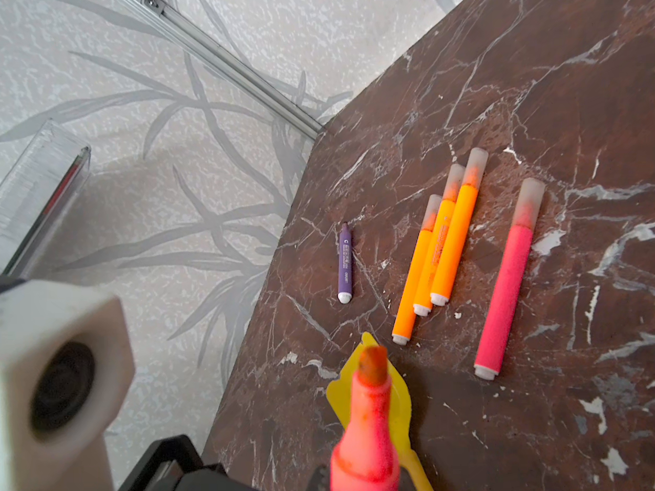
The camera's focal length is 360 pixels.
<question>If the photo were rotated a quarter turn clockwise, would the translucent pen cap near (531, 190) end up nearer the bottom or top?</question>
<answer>bottom</answer>
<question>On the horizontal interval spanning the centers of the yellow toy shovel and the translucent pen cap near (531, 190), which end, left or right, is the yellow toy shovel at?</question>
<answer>left</answer>
